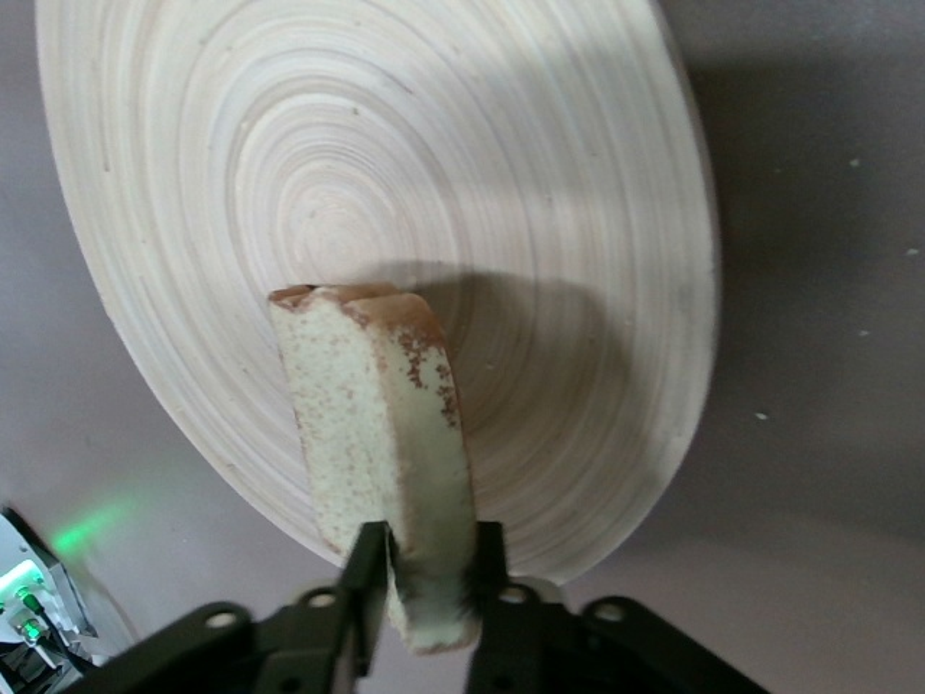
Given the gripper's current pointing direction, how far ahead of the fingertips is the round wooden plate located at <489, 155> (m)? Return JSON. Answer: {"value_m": 0.020}
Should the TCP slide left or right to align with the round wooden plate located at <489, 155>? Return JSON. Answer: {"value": "right"}
